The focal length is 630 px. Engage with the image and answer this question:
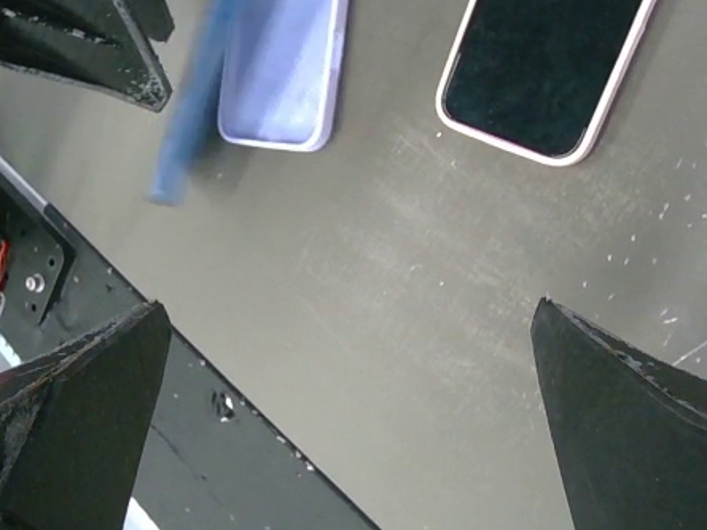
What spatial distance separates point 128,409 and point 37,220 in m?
0.382

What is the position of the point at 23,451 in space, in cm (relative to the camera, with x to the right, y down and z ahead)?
(-4.5, 2.5, 8.7)

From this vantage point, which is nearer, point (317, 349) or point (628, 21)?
point (628, 21)

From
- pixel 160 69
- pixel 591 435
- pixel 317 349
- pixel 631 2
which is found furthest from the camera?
pixel 317 349

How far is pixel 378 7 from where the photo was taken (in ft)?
1.032

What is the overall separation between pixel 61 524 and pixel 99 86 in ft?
0.715

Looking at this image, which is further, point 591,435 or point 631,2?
point 631,2

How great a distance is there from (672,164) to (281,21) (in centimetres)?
21.7

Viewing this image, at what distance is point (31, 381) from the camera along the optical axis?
0.097 metres

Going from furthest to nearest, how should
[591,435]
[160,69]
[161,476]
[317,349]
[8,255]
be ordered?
[8,255]
[161,476]
[317,349]
[160,69]
[591,435]

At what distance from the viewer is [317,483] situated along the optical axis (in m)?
0.355

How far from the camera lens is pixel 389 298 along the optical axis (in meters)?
0.325

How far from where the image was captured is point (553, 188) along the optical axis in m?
0.278

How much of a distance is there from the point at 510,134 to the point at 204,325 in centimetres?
22.1

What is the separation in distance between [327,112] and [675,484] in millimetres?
272

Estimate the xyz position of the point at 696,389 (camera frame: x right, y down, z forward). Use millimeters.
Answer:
(52, 19, 94)

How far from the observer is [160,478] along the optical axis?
1.351ft

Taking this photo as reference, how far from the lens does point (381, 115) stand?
31.8 cm

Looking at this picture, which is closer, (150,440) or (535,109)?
(535,109)

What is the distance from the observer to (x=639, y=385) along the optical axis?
9.6 cm

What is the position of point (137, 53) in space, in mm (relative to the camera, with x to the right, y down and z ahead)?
(-92, -90, 262)

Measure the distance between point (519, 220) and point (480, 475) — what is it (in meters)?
0.125

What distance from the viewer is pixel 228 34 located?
36.0cm
